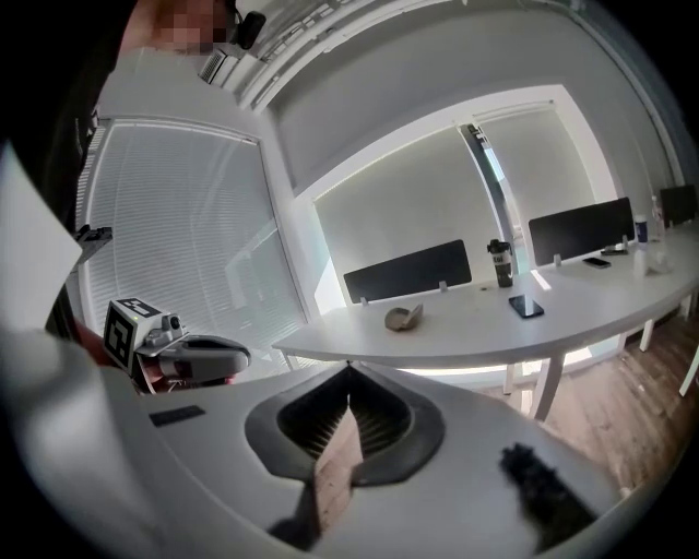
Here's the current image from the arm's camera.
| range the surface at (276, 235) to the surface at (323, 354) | 35.3 inches |
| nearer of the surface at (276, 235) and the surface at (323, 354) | the surface at (323, 354) |
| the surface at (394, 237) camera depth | 44.2 inches |
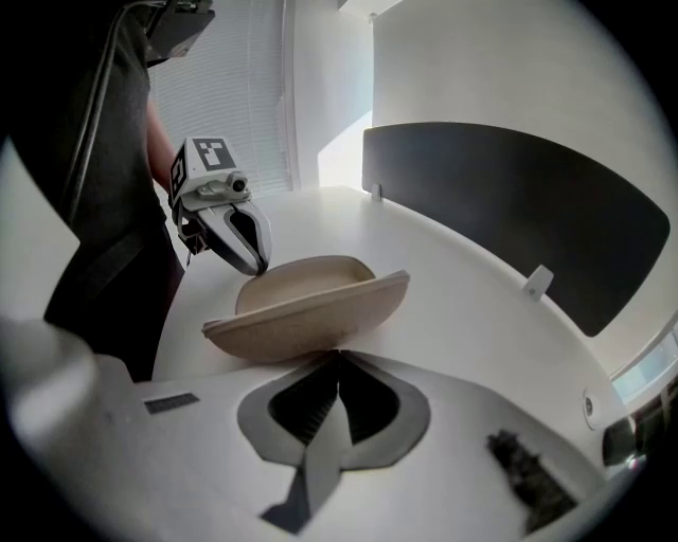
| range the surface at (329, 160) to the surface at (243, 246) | 30.2 inches |
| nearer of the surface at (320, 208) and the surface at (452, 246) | the surface at (452, 246) |
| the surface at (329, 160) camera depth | 28.2 inches |
